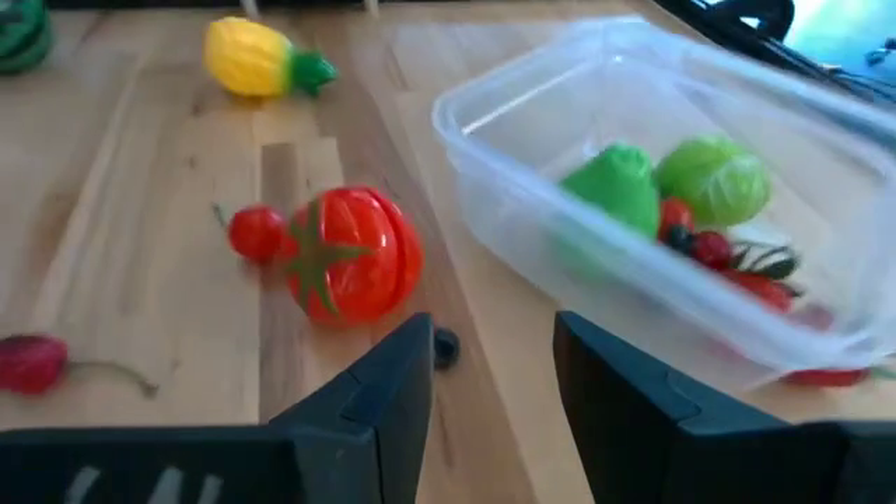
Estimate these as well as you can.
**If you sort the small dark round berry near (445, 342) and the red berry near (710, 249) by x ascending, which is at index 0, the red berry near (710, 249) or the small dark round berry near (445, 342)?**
the small dark round berry

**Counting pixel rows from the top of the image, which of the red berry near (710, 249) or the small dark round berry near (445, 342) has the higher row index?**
the small dark round berry

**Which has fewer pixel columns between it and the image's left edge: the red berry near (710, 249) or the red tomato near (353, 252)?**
the red tomato

